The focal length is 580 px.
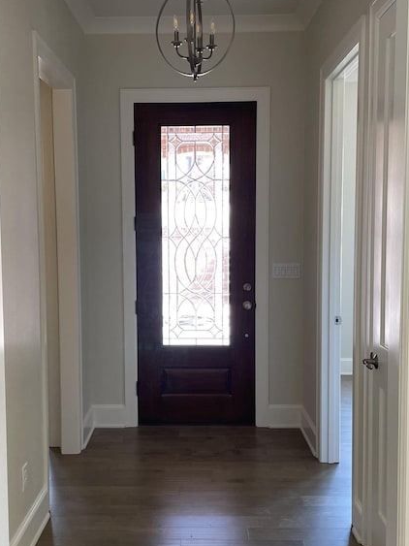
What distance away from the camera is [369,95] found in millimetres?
2647

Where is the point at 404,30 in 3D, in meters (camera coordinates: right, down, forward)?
(0.57, -0.69, 1.70)

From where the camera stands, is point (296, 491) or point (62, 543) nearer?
point (62, 543)

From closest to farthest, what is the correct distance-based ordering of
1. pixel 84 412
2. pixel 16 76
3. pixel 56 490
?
pixel 16 76
pixel 56 490
pixel 84 412

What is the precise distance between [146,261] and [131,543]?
2.01 metres

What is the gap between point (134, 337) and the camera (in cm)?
421

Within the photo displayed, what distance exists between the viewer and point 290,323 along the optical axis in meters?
4.24

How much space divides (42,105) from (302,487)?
278cm

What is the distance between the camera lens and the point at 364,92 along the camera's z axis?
2.70m

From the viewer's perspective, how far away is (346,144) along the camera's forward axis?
5912 mm

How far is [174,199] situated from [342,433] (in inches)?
81.1

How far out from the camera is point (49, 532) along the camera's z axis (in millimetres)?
2774

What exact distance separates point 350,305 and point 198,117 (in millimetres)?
2871

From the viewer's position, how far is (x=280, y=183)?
416cm

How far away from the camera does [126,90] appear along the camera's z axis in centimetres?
408

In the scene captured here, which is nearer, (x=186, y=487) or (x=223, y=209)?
(x=186, y=487)

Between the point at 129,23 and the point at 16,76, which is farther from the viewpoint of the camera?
the point at 129,23

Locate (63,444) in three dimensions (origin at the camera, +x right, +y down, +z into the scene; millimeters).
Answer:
(-927, 1128, 3758)

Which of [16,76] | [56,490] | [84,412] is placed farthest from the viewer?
[84,412]

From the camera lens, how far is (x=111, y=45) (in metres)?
4.05

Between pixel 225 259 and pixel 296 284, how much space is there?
1.79 ft

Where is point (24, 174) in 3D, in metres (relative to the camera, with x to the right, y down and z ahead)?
(-0.83, -0.46, 2.65)

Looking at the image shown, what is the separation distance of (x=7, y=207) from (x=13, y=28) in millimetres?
775
